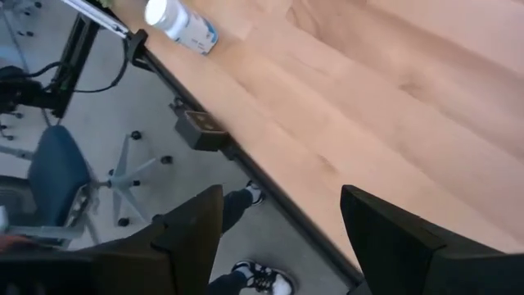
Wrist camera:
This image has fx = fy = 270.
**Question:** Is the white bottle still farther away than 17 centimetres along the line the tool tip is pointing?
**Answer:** Yes.

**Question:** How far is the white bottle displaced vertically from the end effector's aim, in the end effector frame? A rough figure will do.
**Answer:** 8 centimetres up.

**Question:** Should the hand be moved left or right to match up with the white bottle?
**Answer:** Left.

